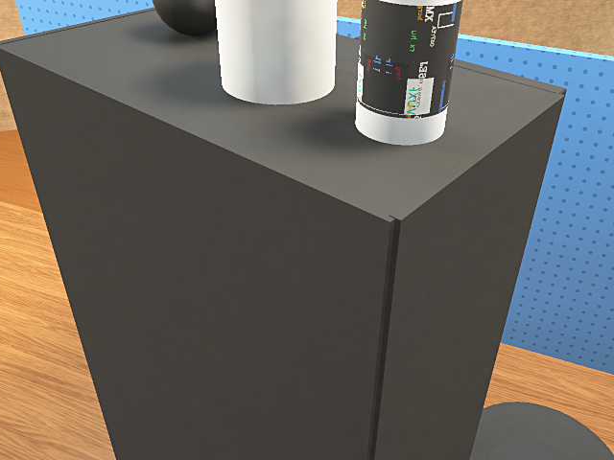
Which has more distance from the camera: the spot at pixel <496, 285> or the spot at pixel <122, 444>?

the spot at pixel <122, 444>

From the camera's point of view, which is nearer: the spot at pixel <315, 19> or the spot at pixel <74, 63>?

the spot at pixel <315, 19>

What's the camera depth reading for the spot at pixel <157, 145>?

34.2cm

The spot at pixel <441, 64> — depth?

28.7cm

Under 150cm from the camera, the spot at pixel <542, 429>?

yep

